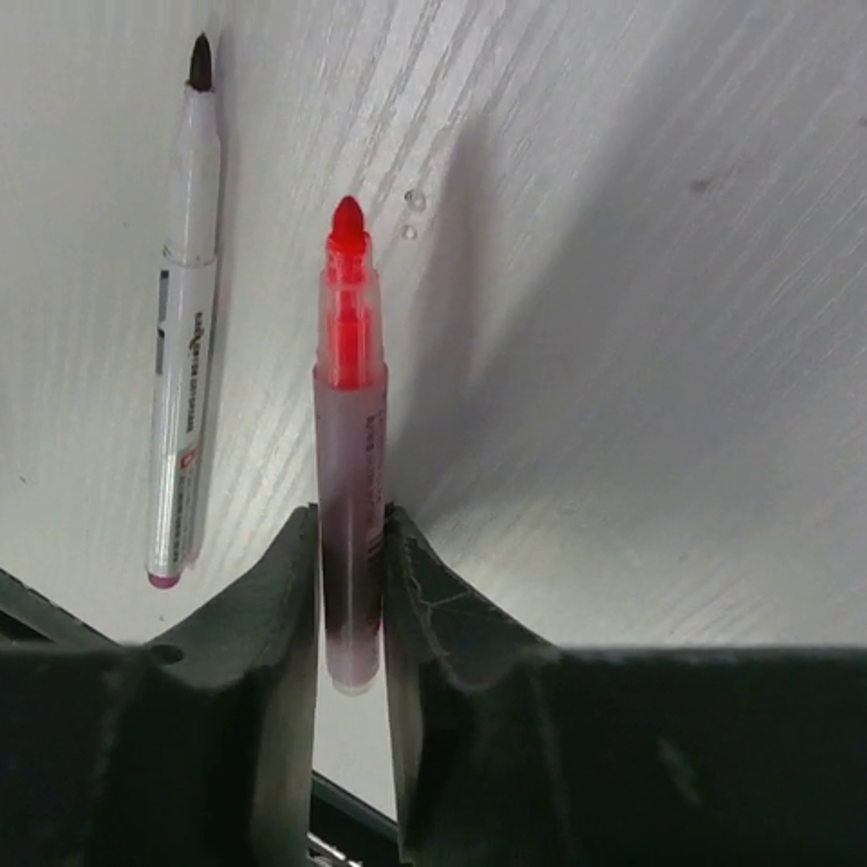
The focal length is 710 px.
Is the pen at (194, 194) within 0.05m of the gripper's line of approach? No.
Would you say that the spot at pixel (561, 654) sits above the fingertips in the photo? No.
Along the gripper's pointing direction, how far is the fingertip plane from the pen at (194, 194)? About 0.024m.
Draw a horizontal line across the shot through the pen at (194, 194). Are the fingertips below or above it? Below.
